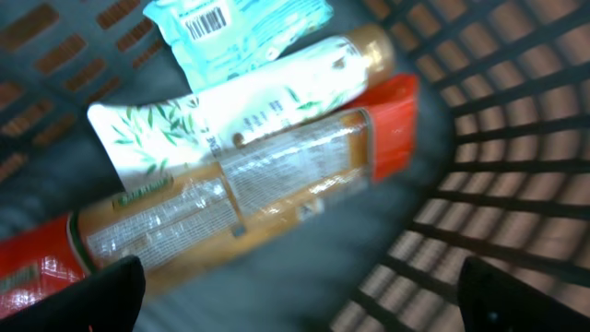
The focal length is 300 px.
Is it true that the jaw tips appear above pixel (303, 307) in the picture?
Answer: Yes.
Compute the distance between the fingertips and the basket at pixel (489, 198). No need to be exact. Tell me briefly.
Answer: roughly 0.18 m
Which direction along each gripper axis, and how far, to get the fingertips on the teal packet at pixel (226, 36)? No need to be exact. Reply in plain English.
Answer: Approximately 0.05 m to the left, 0.06 m up and 0.14 m forward.
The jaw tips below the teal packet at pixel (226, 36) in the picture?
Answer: Yes.
